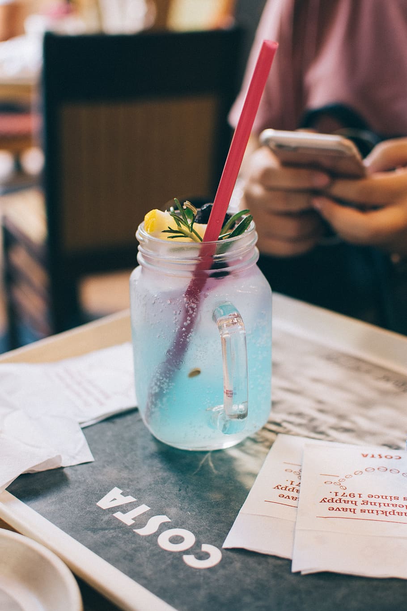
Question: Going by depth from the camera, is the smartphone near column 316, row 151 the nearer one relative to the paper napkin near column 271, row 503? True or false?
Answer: False

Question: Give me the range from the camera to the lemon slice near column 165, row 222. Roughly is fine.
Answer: 56 centimetres

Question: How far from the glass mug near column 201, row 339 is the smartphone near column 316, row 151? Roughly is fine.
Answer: 22 centimetres

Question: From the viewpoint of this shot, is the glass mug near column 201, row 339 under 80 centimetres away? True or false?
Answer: True

